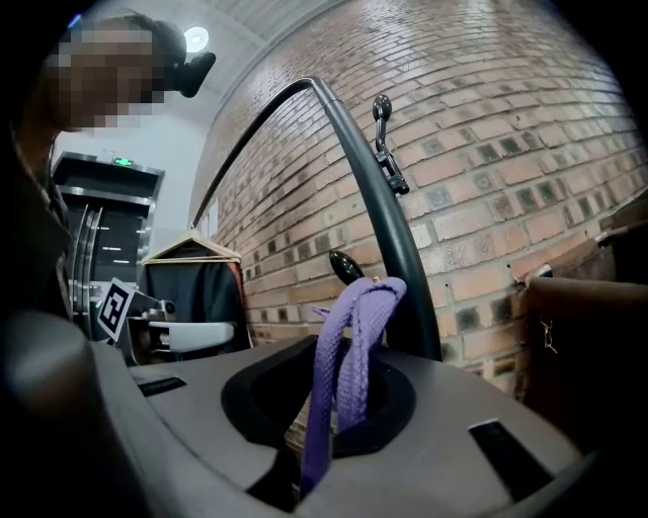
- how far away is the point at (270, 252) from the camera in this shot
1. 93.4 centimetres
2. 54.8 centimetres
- 2
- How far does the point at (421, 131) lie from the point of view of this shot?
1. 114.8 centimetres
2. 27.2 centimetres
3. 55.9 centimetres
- 2
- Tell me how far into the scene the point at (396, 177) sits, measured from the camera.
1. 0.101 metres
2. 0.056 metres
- 1
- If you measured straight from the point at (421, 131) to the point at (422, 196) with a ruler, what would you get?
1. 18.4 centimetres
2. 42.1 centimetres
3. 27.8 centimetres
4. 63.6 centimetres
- 1
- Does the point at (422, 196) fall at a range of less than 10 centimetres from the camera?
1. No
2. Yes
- 1
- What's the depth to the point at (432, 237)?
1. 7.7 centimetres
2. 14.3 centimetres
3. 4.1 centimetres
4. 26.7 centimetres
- 4
